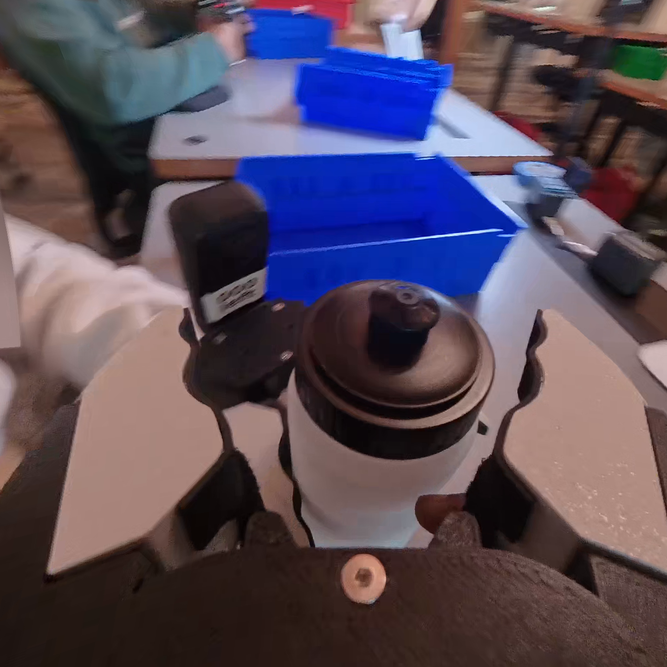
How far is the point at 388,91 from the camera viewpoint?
0.69 metres

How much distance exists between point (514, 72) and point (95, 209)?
4500mm

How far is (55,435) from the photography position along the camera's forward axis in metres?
0.08

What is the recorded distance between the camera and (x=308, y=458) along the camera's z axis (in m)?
0.13

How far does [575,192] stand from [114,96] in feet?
2.69

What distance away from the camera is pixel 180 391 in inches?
3.49

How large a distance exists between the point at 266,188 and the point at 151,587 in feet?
1.64

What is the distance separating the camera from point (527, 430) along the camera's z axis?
0.245 feet

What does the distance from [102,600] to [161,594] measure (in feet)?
0.03

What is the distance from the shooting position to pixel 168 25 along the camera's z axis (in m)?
0.88

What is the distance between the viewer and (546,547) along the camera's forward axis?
60 mm

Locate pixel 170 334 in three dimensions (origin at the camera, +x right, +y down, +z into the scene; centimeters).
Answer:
(-4.4, 0.0, 10.7)

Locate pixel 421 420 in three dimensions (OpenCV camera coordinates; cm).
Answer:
(2.5, 2.4, 10.2)

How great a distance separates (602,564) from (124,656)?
6.5 centimetres

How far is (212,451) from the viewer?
0.07 metres

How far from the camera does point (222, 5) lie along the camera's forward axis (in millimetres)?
734

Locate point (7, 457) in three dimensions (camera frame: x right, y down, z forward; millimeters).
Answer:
(-228, 87, 288)

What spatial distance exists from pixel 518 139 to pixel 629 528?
94.6 centimetres
